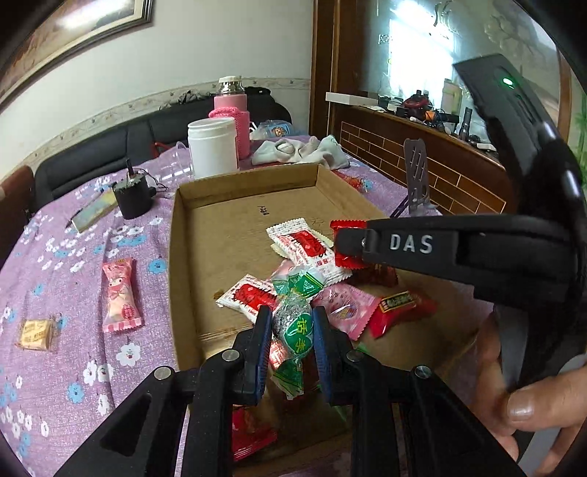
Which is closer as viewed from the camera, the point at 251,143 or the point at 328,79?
the point at 251,143

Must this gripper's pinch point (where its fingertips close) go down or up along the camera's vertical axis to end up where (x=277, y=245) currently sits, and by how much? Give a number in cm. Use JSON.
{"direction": "up", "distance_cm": 4.2}

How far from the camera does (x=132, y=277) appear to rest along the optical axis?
0.198m

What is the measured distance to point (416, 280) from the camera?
0.189 m

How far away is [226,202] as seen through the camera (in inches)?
11.44

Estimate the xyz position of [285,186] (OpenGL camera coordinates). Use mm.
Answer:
(-6, 96, -317)

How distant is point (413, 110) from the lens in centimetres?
74.4

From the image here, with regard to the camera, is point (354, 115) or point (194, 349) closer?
point (194, 349)

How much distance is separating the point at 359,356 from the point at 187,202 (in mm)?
276

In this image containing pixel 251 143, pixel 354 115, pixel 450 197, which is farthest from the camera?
pixel 354 115

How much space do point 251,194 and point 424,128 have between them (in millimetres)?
783

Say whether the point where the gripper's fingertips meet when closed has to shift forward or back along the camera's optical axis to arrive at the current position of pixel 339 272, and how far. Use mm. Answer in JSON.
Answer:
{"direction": "forward", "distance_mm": 39}

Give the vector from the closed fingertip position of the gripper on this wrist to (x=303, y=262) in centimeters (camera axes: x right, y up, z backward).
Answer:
(1.0, 2.8, -4.1)

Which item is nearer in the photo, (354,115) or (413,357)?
(413,357)

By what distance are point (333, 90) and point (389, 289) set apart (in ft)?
4.532

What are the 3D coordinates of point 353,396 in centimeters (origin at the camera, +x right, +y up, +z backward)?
(2.2, -4.9, -6.4)

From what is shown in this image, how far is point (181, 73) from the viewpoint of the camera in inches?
39.66

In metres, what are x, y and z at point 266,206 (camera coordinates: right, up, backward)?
(-0.030, 0.061, -0.286)

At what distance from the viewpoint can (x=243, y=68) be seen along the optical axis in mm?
1162

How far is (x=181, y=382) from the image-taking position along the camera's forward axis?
2.58 inches

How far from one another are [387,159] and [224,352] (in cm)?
105.4

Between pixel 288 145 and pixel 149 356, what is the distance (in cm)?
37.9

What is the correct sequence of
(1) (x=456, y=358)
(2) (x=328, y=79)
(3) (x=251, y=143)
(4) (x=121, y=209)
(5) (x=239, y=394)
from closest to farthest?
(5) (x=239, y=394)
(1) (x=456, y=358)
(4) (x=121, y=209)
(3) (x=251, y=143)
(2) (x=328, y=79)

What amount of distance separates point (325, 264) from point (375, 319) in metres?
0.057

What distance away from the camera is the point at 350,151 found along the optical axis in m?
1.127

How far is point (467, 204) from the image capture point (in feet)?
2.052

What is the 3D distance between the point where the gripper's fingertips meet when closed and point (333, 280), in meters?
0.052
